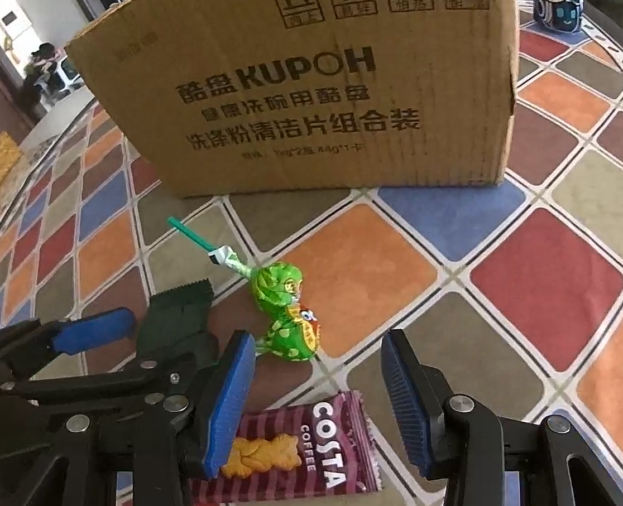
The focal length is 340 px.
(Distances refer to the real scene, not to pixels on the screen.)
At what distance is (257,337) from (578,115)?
270 millimetres

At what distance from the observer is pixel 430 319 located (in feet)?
0.49

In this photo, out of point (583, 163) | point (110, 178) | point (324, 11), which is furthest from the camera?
point (110, 178)

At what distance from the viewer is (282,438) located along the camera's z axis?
0.13 m

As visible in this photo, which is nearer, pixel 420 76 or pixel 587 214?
pixel 420 76

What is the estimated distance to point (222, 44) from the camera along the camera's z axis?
12.9cm

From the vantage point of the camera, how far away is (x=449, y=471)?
63 mm

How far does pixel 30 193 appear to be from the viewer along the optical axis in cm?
42.7

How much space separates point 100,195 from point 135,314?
0.18 metres

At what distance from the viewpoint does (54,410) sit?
79 mm

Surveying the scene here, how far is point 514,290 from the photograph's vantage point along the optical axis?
141 millimetres

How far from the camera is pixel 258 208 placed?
0.725 ft

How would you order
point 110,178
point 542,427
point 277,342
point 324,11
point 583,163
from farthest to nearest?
point 110,178 > point 583,163 > point 277,342 > point 324,11 > point 542,427

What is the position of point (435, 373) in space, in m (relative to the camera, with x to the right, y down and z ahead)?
(0.035, 0.034, 0.089)

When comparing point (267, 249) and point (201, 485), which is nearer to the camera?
point (201, 485)

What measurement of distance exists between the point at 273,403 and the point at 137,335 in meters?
0.10

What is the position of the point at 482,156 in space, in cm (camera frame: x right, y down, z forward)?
(8.7, -4.9, 15.5)

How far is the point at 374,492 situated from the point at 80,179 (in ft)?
1.47

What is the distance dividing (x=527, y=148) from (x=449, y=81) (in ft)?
0.33

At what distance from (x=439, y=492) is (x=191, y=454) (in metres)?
0.10

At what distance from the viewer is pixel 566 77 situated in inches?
8.25

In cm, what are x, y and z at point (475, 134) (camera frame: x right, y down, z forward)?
(7.9, -5.6, 14.5)

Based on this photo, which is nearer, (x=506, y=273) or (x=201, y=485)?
(x=201, y=485)
